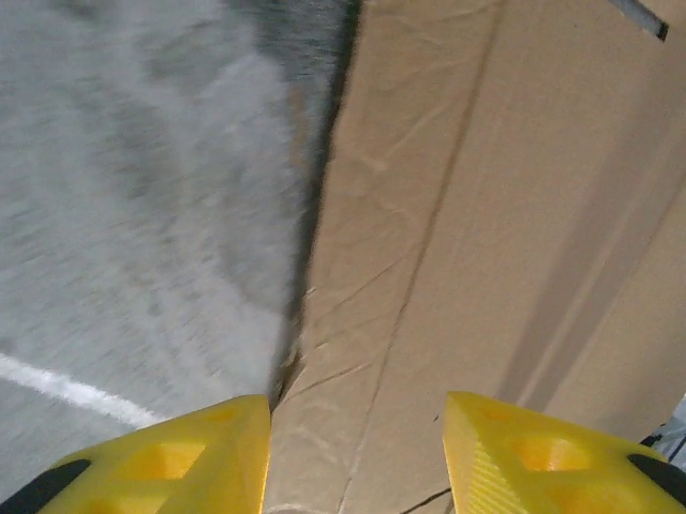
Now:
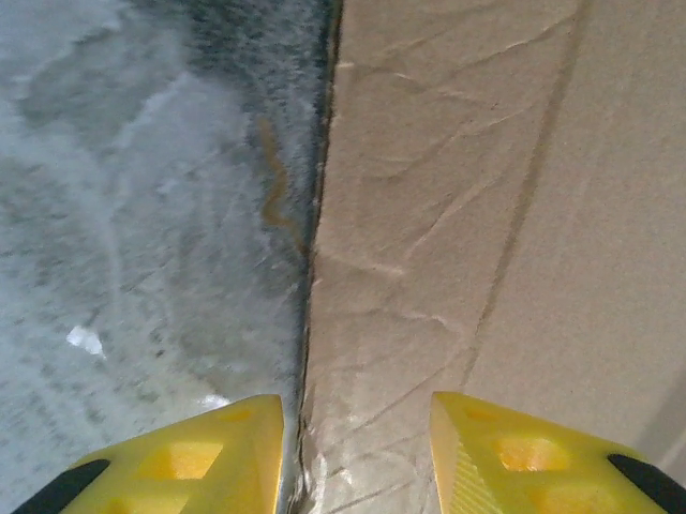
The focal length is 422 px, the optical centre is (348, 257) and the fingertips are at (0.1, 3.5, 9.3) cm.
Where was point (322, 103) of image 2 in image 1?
[334, 79]
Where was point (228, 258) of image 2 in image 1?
[262, 186]
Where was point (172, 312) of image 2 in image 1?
[220, 224]
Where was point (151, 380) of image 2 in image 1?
[199, 280]
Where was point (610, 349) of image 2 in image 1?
[510, 261]
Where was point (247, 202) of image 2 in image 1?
[279, 145]
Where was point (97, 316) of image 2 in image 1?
[171, 224]
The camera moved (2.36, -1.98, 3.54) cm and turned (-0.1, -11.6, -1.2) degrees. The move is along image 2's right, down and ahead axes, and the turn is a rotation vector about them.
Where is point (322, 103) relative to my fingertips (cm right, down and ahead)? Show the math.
In image 1: (334, 79)
Lens distortion: small
Corrected for the turn = (334, 79) rotated by (0.1, 11.6, 1.2) degrees = (424, 76)
Disparity in x = 424 - 322 = 102 px
Pixels from centre = 424 - 348 = 76 px
Depth = (focal length * move right - pixels from centre * move ahead) / disparity = (422 * 2.36 - 76 * 3.54) / 102 = (995.92 - 269.04) / 102 = 726.88 / 102 = 7.1 cm
Right of the camera = (x - centre x) * depth / focal length = (322 - 348) * 7.1 / 422 = -0.4 cm
Down from the camera = (y - centre y) * depth / focal length = (103 - 257) * 7.1 / 422 = -2.6 cm
Offset = (right, down, depth) - fingertips = (-0.4, -2.6, 7.1) - (0.1, 3.5, 9.3) = (-0.5, -6.1, -2.2) cm
Between the fingers? no
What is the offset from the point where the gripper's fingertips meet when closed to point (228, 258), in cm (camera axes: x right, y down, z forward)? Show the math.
In image 1: (262, 186)
Lens distortion: small
Corrected for the turn = (262, 186) rotated by (0.1, 11.6, 1.2) degrees = (350, 186)
Disparity in x = 350 - 228 = 122 px
Pixels from centre = 350 - 348 = 2 px
Depth = (focal length * move right - pixels from centre * move ahead) / disparity = (422 * 2.36 - 2 * 3.54) / 122 = (995.92 - 7.08) / 122 = 988.84 / 122 = 8.1 cm
Right of the camera = (x - centre x) * depth / focal length = (228 - 348) * 8.1 / 422 = -2.3 cm
Down from the camera = (y - centre y) * depth / focal length = (258 - 257) * 8.1 / 422 = 0.0 cm
Offset = (right, down, depth) - fingertips = (-2.3, 0.0, 8.1) - (0.1, 3.5, 9.3) = (-2.4, -3.5, -1.2) cm
Between the fingers? no
